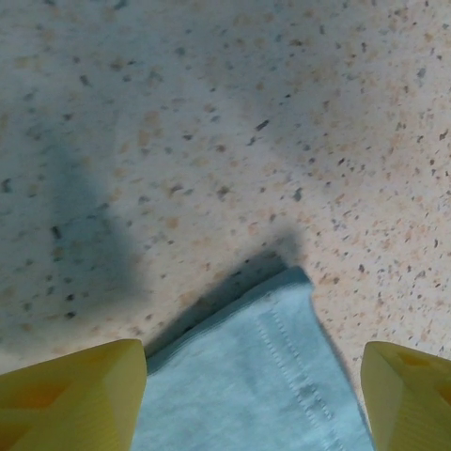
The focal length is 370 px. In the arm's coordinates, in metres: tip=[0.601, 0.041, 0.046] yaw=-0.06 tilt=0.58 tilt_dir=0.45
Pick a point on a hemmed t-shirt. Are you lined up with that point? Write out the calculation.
Hemmed t-shirt: at (257, 399)
Going straight down, the gripper lands at: (213, 319)
Gap right in the image ≈ 0.018 m
Gap up in the image ≈ -0.038 m
Image right, in the arm's axes = (cos(yaw), sin(yaw)) = (cos(-0.06), sin(-0.06)) = (0.998, -0.060)
Image up, in the arm's axes = (-sin(yaw), cos(yaw)) = (0.060, 0.998)
Move = gap right * image right + gap up * image up = 0.018 * (0.998, -0.060) + (-0.038) * (0.060, 0.998) = (0.016, -0.039) m
Target = tip + move = (0.601, 0.041) + (0.016, -0.039) = (0.617, 0.002) m
Length of the move = sqrt(0.016^2 + (-0.039)^2) = 0.042 m
Lined up (within 0.02 m)? 0.042 >= 0.02, so no
